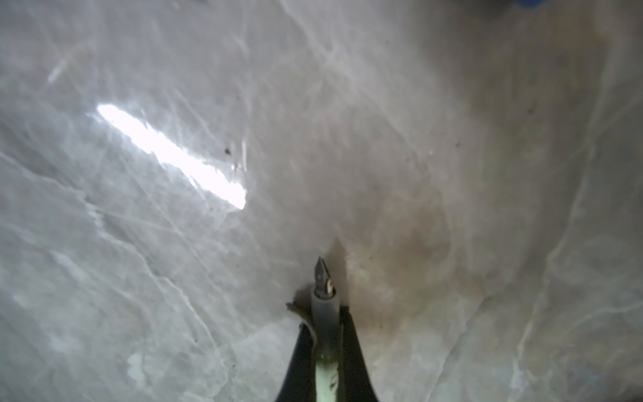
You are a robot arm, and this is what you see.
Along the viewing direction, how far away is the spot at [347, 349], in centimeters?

7.3 cm

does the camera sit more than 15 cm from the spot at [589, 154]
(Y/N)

N

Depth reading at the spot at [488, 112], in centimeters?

6.5 cm

